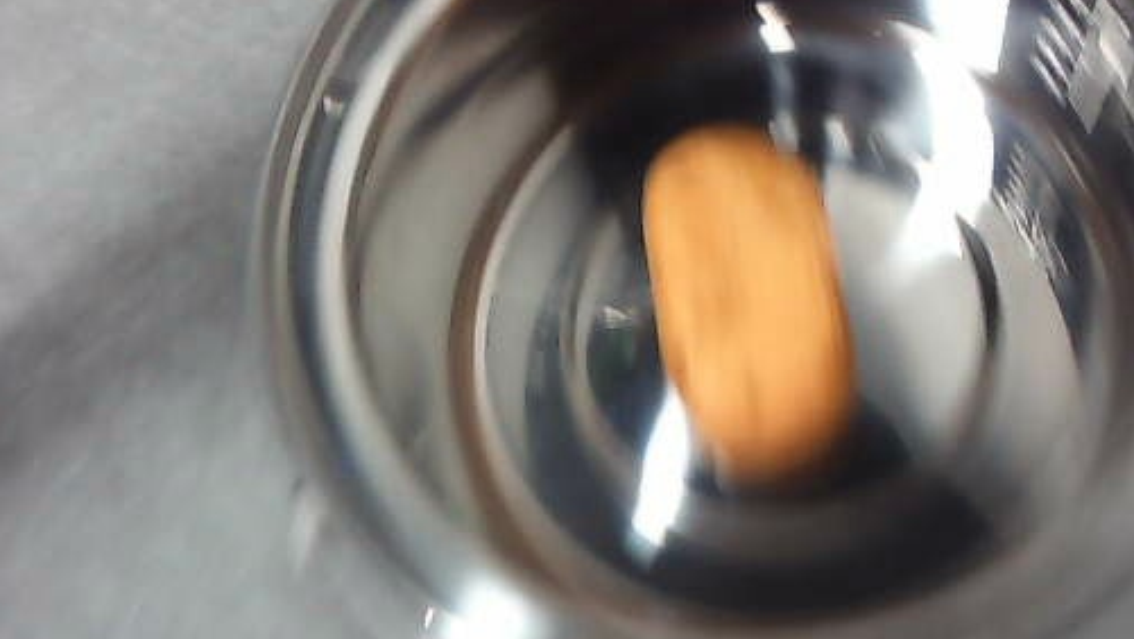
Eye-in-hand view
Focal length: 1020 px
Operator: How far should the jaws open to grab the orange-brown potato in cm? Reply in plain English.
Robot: The orange-brown potato is roughly 4.8cm across.
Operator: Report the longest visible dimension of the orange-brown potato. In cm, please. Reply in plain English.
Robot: The true length of the orange-brown potato, not its pixel size, is 9.9cm.
